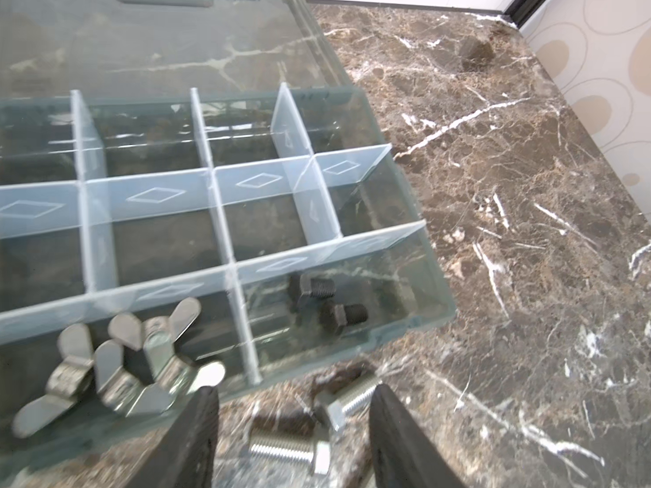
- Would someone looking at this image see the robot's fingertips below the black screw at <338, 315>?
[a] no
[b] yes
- b
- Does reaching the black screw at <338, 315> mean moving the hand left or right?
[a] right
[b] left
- a
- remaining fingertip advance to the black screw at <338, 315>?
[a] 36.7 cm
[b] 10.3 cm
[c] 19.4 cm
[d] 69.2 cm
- b
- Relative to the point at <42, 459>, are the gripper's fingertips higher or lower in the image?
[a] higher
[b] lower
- a
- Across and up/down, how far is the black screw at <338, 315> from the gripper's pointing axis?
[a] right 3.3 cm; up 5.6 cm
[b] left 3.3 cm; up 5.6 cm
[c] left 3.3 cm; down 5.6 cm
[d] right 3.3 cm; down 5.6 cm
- d
